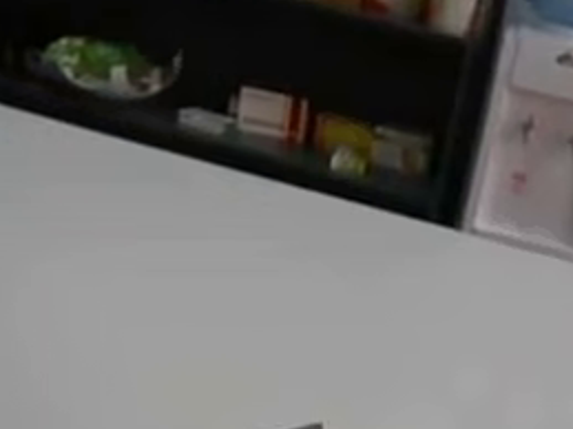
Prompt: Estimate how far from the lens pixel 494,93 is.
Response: Approx. 1.50 metres

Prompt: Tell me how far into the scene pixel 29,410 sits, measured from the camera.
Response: Approx. 0.38 metres

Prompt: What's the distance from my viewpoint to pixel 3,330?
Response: Approx. 0.44 metres

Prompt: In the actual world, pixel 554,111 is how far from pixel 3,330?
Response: Approx. 1.28 metres

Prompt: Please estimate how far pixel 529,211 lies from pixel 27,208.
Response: Approx. 1.23 metres

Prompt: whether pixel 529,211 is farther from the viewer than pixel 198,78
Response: No

